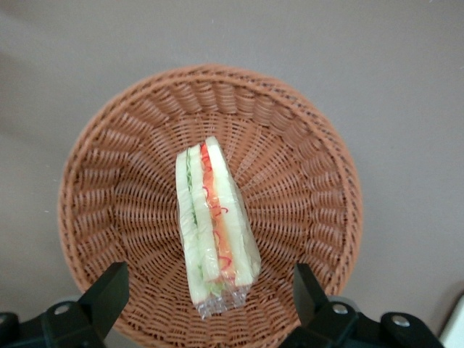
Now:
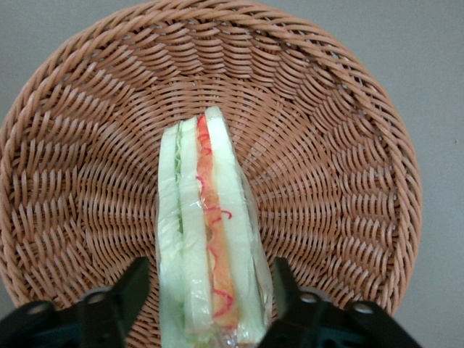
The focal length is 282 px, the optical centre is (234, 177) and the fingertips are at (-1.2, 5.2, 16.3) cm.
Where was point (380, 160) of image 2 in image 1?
[330, 167]
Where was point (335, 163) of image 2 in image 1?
[303, 170]
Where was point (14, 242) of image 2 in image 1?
[76, 242]
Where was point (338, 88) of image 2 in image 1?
[296, 119]
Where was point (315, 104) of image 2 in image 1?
[284, 129]
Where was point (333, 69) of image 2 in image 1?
[289, 108]
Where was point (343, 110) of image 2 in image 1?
[301, 133]
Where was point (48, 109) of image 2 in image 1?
[96, 147]
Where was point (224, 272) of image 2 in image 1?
[225, 245]
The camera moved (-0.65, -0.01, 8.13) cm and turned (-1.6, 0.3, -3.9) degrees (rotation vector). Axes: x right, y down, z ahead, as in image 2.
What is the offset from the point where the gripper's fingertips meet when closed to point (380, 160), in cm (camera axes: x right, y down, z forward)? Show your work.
Match in image 1: (330, 167)
Lens distortion: small
Without the rotation = (330, 167) rotated by (1.6, -0.3, 3.9) degrees = (329, 166)
Disparity in x = 329 − 380 = -51 px
Pixels from centre = 329 − 234 = 95 px
Depth = (focal length × move right − pixels from centre × move ahead) ÷ disparity = (282 × (-0.65) − 95 × 8.13) ÷ (-51) = (-183.3 − 772.35) ÷ (-51) = -955.65 ÷ (-51) = 18.7 cm
Right of the camera = (x − centre x) × depth ÷ focal length = (380 − 234) × 18.7 ÷ 282 = 9.7 cm
Down from the camera = (y − centre y) × depth ÷ focal length = (160 − 177) × 18.7 ÷ 282 = -1.1 cm
From the fingertips = (right, down, depth) − fingertips = (9.7, -1.1, 18.7) − (-1.2, 5.2, 16.3) = (10.9, -6.3, 2.4) cm
Between the fingers? no
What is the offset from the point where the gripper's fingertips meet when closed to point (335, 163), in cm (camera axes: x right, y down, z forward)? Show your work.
Match in image 1: (303, 170)
Lens distortion: small
Without the rotation = (303, 170) rotated by (1.6, -0.3, 3.9) degrees = (302, 167)
Disparity in x = 302 − 335 = -33 px
Pixels from centre = 302 − 234 = 68 px
Depth = (focal length × move right − pixels from centre × move ahead) ÷ disparity = (282 × (-0.65) − 68 × 8.13) ÷ (-33) = (-183.3 − 552.84) ÷ (-33) = -736.14 ÷ (-33) = 22.3 cm
Right of the camera = (x − centre x) × depth ÷ focal length = (335 − 234) × 22.3 ÷ 282 = 8.0 cm
Down from the camera = (y − centre y) × depth ÷ focal length = (163 − 177) × 22.3 ÷ 282 = -1.1 cm
From the fingertips = (right, down, depth) − fingertips = (8.0, -1.1, 22.3) − (-1.2, 5.2, 16.3) = (9.2, -6.3, 6.0) cm
Between the fingers? no
